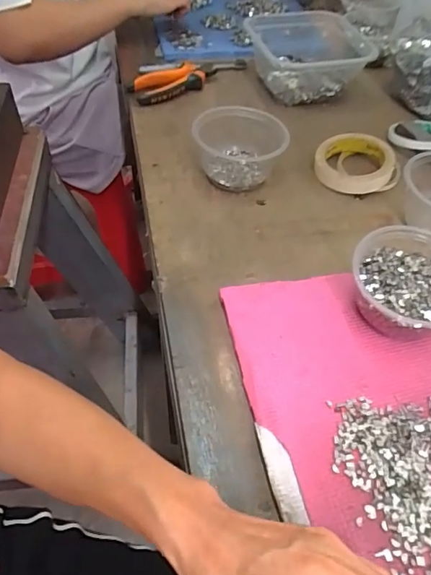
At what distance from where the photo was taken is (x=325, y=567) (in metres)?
0.235

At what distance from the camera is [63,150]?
0.916 metres

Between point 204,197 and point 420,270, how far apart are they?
26.3 cm

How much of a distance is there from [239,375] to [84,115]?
709 mm

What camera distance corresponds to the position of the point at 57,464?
12.20 inches

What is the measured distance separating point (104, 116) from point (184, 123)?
0.337 metres

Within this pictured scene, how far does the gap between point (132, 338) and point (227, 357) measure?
64.7 centimetres

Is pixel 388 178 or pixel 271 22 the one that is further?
pixel 271 22

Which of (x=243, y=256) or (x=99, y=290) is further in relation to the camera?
(x=99, y=290)

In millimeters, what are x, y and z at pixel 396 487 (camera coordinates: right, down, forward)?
(136, 149, 346)

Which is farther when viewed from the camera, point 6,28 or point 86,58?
point 86,58

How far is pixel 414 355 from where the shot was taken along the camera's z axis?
0.424 meters

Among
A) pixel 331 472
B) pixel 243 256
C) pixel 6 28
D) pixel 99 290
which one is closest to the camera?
pixel 331 472

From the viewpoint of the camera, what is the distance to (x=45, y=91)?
858mm

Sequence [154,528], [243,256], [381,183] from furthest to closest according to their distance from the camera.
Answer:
[381,183]
[243,256]
[154,528]

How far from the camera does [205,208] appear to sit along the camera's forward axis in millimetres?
548

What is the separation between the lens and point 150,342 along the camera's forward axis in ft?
4.010

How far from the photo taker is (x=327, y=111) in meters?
0.690

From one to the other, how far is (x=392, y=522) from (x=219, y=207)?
14.36 inches

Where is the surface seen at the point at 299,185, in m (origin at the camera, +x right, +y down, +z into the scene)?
(0.108, -0.131, 0.582)

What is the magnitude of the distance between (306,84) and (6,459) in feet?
2.062

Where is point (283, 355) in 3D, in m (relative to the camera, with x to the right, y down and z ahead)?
(0.062, 0.062, 0.419)

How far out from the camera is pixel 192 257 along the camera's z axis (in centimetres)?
49.6
